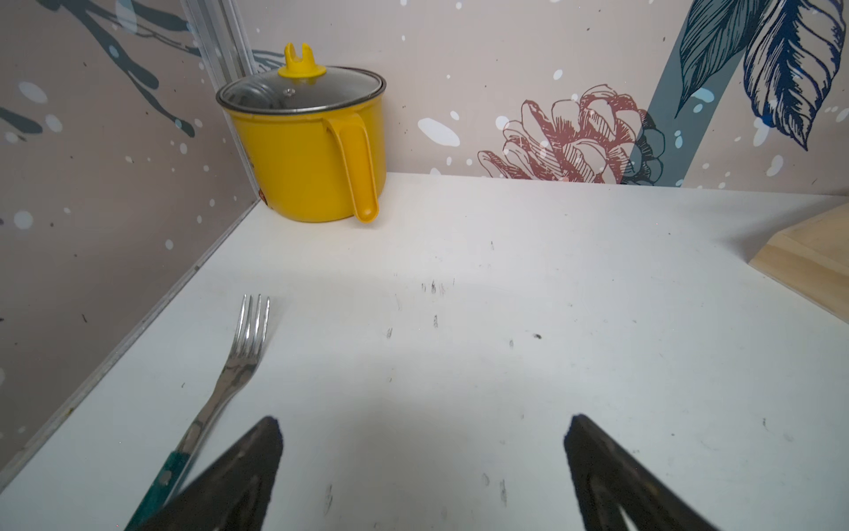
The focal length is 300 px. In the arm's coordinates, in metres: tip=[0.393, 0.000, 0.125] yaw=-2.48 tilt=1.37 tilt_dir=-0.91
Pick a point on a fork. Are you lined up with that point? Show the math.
Fork: pixel (243, 349)
Spot straight below the gripper: (421, 522)
Offset right in the picture ≈ -0.137 m
Offset up in the picture ≈ 0.096 m
Picture right, in the arm's axes = (cos(yaw), sin(yaw)) = (cos(-2.48), sin(-2.48)) = (-0.789, -0.614)
Picture up, in the arm's axes = (-sin(yaw), cos(yaw)) = (0.614, -0.789)
Move = offset right × picture right + offset up × picture up = -0.137 × (-0.789, -0.614) + 0.096 × (0.614, -0.789) = (0.167, 0.008) m
Target = tip + move = (0.393, 0.000) + (0.167, 0.008) = (0.560, 0.008) m
Length of the move = √(0.167² + 0.008²) = 0.167 m
Lined up (within 0.02 m)? 0.167 ≥ 0.02, so no
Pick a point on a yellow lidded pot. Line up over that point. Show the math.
Yellow lidded pot: pixel (308, 152)
Spot straight below the gripper: (421, 522)
Offset right in the picture ≈ -0.107 m
Offset up in the picture ≈ 0.238 m
Picture right, in the arm's axes = (cos(yaw), sin(yaw)) = (cos(-2.48), sin(-2.48)) = (-0.789, -0.614)
Picture up, in the arm's axes = (-sin(yaw), cos(yaw)) = (0.614, -0.789)
Move = offset right × picture right + offset up × picture up = -0.107 × (-0.789, -0.614) + 0.238 × (0.614, -0.789) = (0.231, -0.122) m
Target = tip + move = (0.393, 0.000) + (0.231, -0.122) = (0.624, -0.122) m
Length of the move = √(0.231² + (-0.122)²) = 0.261 m
Lined up before moving (within 0.02 m)? 0.261 ≥ 0.02, so no
